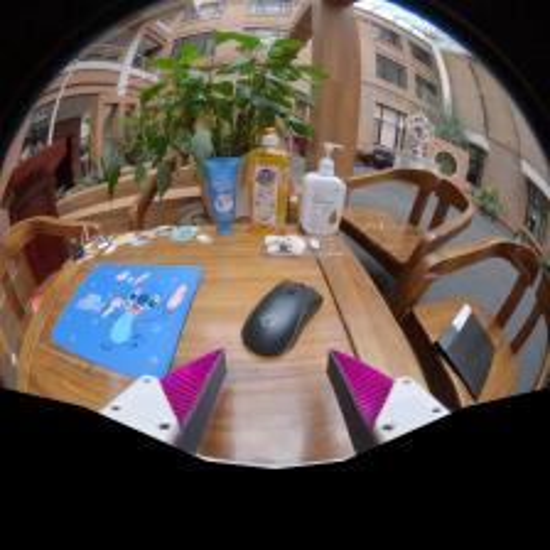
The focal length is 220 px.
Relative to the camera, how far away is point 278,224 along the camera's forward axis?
0.429 metres

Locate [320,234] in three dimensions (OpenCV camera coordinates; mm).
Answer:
(98, -87, 456)

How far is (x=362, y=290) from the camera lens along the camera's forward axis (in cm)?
31.7

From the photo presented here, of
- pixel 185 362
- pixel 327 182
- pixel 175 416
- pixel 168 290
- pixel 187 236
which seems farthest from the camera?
pixel 187 236

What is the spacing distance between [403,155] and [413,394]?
20.477 feet

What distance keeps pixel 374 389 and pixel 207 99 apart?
886 millimetres

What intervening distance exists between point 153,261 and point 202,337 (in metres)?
0.207

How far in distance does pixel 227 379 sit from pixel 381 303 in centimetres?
24.2

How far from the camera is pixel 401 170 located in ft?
3.473

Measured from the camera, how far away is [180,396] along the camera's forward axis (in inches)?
3.53

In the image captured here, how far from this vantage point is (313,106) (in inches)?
21.99

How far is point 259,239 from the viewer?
1.415 feet

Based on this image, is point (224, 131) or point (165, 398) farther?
point (224, 131)

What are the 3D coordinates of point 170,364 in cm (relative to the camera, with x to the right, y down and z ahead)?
(-11.6, 10.0, 20.2)

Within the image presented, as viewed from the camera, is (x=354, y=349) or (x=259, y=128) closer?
(x=354, y=349)

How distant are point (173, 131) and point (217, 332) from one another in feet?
2.557

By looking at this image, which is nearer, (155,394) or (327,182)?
(155,394)

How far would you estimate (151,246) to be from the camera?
1.298ft

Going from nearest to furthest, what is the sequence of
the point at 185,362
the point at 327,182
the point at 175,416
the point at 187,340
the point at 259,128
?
1. the point at 175,416
2. the point at 185,362
3. the point at 187,340
4. the point at 327,182
5. the point at 259,128

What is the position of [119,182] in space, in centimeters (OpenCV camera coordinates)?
(-154.9, -90.7, 154.5)

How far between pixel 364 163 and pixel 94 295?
6.818 m

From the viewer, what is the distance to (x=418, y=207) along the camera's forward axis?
3.422 ft

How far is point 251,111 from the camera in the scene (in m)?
0.626
